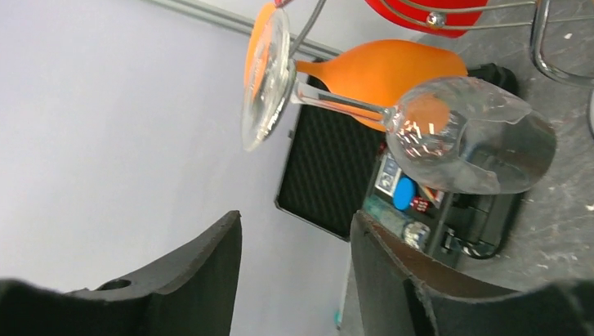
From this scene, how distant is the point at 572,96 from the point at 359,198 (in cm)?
37.1

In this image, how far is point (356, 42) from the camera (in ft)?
2.783

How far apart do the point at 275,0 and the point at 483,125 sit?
191 millimetres

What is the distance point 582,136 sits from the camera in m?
0.360

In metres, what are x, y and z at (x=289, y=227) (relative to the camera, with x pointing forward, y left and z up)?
(0.841, 0.017, -0.143)

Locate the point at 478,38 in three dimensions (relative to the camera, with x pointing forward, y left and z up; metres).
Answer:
(0.550, -0.283, 0.201)

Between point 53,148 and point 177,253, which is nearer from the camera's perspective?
point 177,253

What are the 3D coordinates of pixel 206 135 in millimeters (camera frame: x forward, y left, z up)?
(804, 205, 74)

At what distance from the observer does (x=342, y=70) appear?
0.914ft

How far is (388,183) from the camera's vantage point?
59.3cm

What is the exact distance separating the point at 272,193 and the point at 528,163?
2.195 feet

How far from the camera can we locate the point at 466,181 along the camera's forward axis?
0.671 feet

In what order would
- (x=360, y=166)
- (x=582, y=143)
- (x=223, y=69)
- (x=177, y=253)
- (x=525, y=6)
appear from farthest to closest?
(x=223, y=69) → (x=360, y=166) → (x=525, y=6) → (x=582, y=143) → (x=177, y=253)

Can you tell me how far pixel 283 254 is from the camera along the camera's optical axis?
2.728 ft

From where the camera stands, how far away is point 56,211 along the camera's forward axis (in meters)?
0.703

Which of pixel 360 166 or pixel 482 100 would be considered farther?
pixel 360 166

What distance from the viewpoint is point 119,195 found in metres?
0.740

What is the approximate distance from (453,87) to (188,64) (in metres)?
0.719

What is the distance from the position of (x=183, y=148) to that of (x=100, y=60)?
0.249 meters

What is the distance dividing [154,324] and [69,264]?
0.794 m

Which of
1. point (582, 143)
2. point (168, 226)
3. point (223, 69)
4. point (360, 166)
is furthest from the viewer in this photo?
point (223, 69)

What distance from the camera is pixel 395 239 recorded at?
10.9 cm
